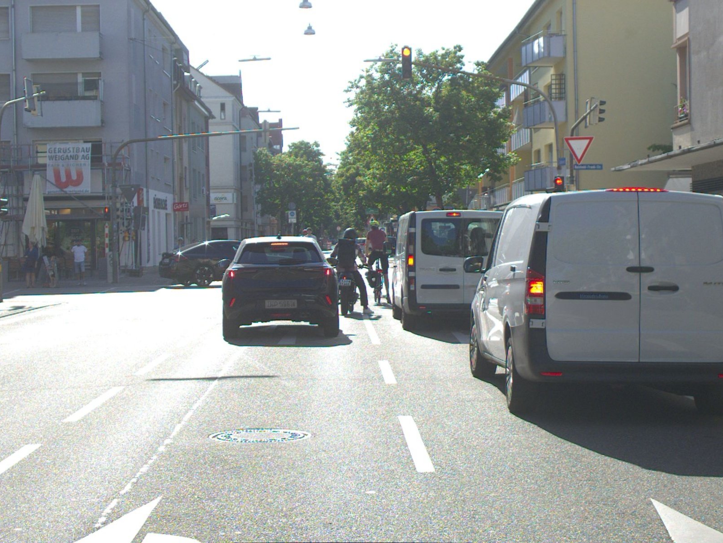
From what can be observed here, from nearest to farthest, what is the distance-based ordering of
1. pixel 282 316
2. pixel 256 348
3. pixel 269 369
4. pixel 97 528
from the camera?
pixel 97 528, pixel 269 369, pixel 256 348, pixel 282 316

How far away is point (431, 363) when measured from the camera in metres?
18.5

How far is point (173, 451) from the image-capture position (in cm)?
1071

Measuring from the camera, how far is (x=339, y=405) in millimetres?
13893

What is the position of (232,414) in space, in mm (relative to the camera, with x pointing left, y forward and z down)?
(1088, 13059, 1200)

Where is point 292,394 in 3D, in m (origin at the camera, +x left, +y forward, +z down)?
(0.65, 14.75, 1.16)

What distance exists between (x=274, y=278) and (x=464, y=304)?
337 cm

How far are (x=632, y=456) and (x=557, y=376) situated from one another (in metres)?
1.58

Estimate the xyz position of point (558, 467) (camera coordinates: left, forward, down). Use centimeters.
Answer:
(-130, 1022, 128)

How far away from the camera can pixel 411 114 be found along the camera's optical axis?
7297 cm

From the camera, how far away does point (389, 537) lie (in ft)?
25.4

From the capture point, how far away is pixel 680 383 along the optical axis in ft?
39.7

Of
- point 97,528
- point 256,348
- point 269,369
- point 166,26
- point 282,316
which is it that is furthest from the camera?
point 166,26

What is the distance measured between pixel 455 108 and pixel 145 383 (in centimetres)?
5845

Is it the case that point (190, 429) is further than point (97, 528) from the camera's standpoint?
Yes

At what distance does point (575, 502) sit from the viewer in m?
8.92

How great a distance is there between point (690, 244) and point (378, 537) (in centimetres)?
536

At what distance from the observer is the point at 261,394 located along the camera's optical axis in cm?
1479

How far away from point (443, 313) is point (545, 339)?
13176 mm

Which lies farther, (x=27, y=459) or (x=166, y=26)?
(x=166, y=26)

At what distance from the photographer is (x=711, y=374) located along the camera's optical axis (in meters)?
12.1

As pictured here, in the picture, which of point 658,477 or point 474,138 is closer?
point 658,477

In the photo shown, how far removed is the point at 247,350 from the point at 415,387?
18.0 ft
